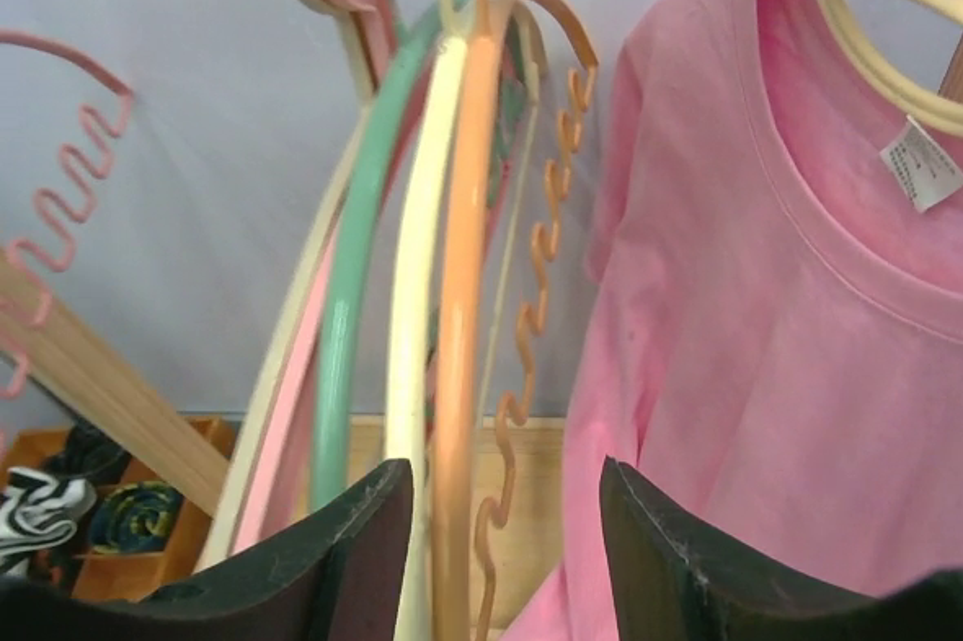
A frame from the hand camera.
| gripper tip distance to the size label at (923, 168) | 207 mm |
| the cloth at (813, 358) forward distance from tips along the gripper's axis | 125 mm |
| the cloth at (813, 358) horizontal side vs hand | right |
